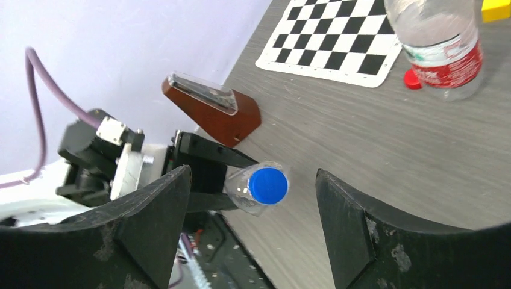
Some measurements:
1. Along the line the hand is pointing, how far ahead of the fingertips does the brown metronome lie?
303 mm
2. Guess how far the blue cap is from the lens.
208 mm
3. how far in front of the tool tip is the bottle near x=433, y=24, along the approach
140 mm
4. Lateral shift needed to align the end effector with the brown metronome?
left: 73 mm
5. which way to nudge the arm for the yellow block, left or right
right
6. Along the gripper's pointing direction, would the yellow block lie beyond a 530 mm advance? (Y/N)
N
